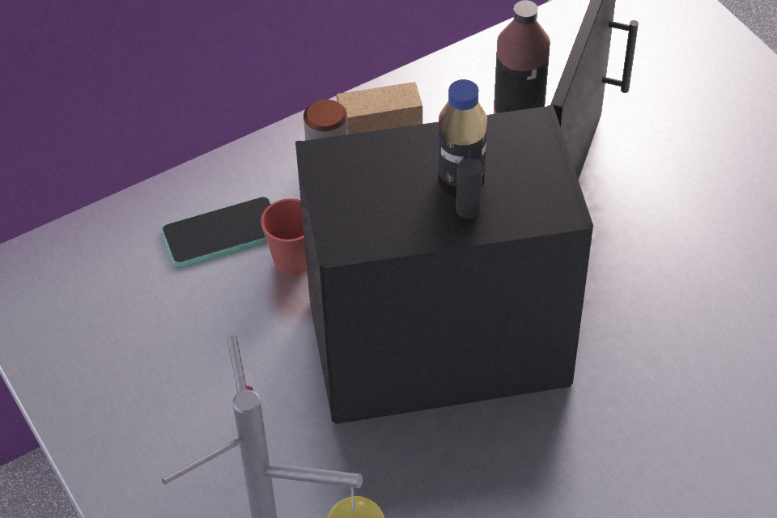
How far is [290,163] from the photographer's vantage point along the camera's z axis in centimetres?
208.5

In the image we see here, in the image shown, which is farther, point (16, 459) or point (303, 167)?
point (16, 459)

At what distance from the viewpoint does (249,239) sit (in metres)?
1.996

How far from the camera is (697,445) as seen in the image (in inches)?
71.20

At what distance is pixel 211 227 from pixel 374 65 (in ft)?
2.237

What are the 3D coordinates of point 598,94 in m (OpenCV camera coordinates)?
(0.265, -0.208, 2.036)

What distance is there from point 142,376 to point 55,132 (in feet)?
1.903

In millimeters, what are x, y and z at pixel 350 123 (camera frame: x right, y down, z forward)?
(-47, -171, 2032)

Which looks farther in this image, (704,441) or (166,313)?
(166,313)

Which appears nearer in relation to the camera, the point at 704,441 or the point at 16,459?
the point at 704,441

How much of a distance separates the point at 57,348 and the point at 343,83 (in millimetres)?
850

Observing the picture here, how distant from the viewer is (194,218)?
6.622ft

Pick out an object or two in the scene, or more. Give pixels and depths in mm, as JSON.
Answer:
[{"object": "cup", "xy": [286, 235], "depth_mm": 1981}, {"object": "phone", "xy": [215, 232], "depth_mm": 2004}]

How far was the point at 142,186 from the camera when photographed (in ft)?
6.773

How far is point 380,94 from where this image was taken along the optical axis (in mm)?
2048

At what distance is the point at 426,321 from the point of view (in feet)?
5.617

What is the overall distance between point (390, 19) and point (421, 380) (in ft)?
2.985

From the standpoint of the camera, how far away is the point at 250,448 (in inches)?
57.31
